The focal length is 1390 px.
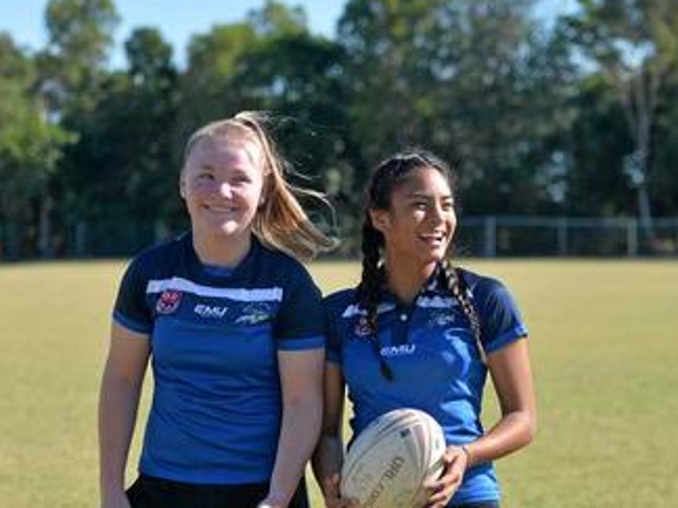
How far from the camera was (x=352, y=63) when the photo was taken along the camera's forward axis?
71732 mm

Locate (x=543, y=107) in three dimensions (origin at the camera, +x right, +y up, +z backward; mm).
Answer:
(9852, 7083, -66672)

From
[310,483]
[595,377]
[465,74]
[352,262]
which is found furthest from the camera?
[465,74]

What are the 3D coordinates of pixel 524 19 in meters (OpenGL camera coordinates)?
(9.08, 11.50, -67.85)

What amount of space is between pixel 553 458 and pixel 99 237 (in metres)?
67.0

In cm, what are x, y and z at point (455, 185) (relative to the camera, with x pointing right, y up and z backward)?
(33, 20, -394)

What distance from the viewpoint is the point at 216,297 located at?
366 centimetres

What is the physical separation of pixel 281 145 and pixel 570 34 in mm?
65203

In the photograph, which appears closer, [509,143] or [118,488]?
[118,488]

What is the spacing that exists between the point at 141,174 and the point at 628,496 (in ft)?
223

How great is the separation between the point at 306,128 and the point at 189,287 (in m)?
1.24

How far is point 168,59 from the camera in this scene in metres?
78.3

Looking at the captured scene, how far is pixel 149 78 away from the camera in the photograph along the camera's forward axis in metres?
78.1

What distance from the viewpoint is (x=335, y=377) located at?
3802 millimetres

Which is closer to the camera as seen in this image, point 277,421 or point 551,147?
point 277,421

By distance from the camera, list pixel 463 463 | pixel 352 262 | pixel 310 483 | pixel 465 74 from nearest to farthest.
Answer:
pixel 463 463, pixel 310 483, pixel 352 262, pixel 465 74

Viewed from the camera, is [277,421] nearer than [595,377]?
Yes

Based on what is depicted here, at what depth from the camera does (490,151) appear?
67.9m

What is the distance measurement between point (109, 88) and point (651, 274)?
1691 inches

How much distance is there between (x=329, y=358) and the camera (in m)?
3.79

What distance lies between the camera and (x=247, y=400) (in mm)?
3659

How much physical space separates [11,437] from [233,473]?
7815mm

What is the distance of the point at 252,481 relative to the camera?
12.0 feet
